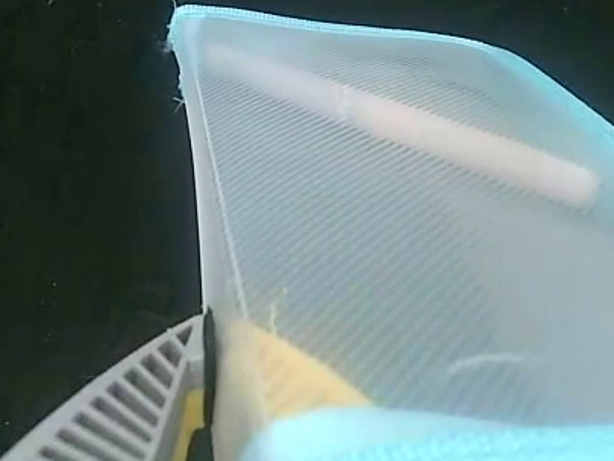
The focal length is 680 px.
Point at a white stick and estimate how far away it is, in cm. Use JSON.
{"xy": [422, 131], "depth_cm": 25.8}
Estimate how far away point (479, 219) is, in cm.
23.3
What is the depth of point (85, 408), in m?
0.109
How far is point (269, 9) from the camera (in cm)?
29.7
